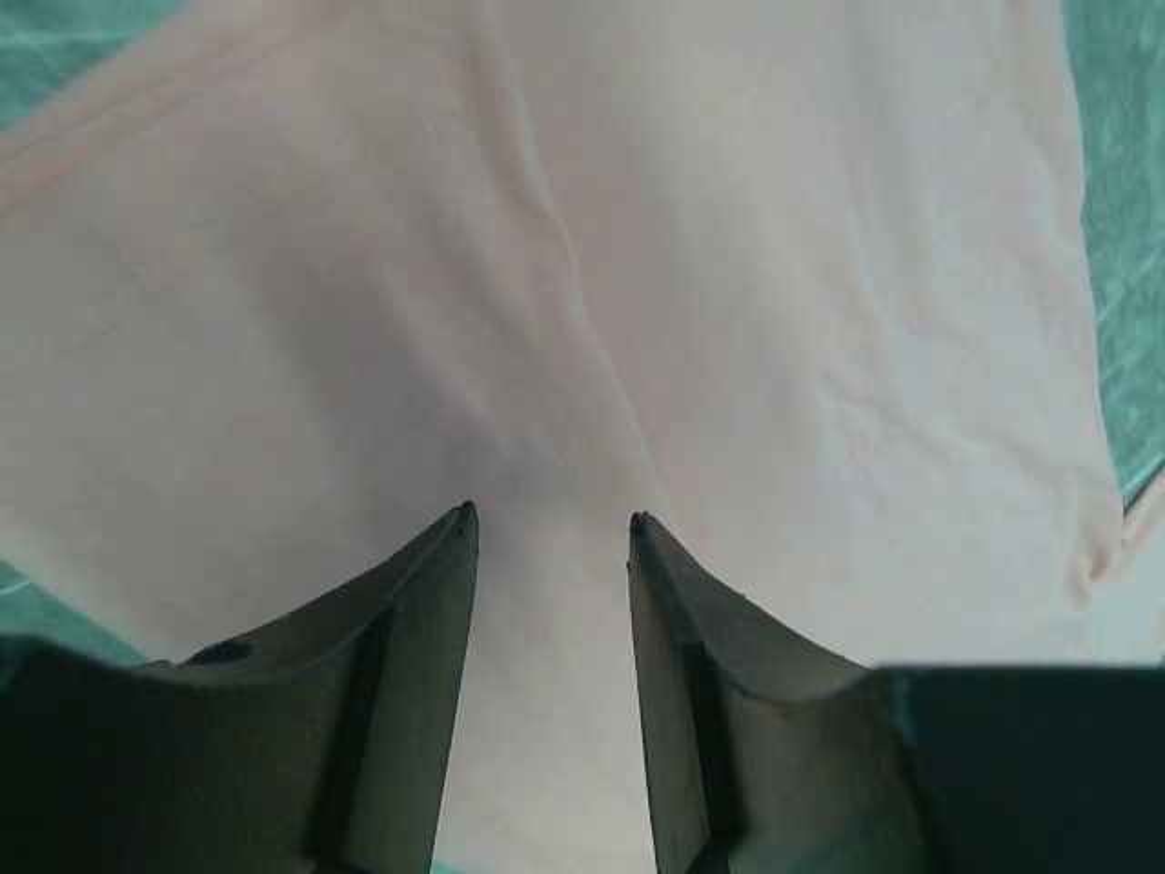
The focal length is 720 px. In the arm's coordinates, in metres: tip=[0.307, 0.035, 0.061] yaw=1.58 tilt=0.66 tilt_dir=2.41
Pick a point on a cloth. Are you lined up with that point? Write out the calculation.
Cloth: at (730, 268)
Where the gripper would land if lowered straight down: (472, 440)
Error right in the picture ~ 0.078 m
Error up in the picture ~ 0.040 m
Picture right, in the arm's axes = (cos(yaw), sin(yaw)) = (cos(1.58), sin(1.58)) = (-0.009, 1.000)
Picture up, in the arm's axes = (-sin(yaw), cos(yaw)) = (-1.000, -0.009)
Move = error right * picture right + error up * picture up = 0.078 * (-0.009, 1.000) + 0.040 * (-1.000, -0.009) = (-0.041, 0.078) m
Goal = tip + move = (0.307, 0.035) + (-0.041, 0.078) = (0.266, 0.113) m
Distance to move = sqrt((-0.041)**2 + 0.078**2) = 0.088 m
Lined up (within 0.02 m)? 0.088 >= 0.02, so no
